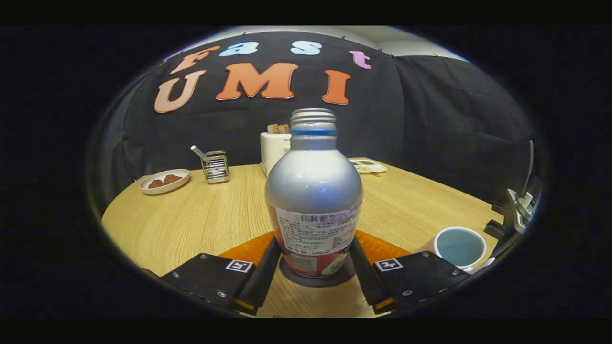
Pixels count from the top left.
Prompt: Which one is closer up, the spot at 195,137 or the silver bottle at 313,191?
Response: the silver bottle at 313,191

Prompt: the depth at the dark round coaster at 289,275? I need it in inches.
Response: 5.1 in

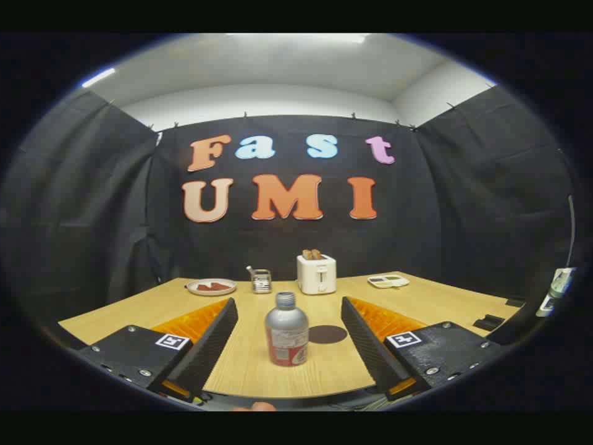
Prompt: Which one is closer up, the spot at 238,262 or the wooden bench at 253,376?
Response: the wooden bench at 253,376

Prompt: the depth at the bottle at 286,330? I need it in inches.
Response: 9.5 in

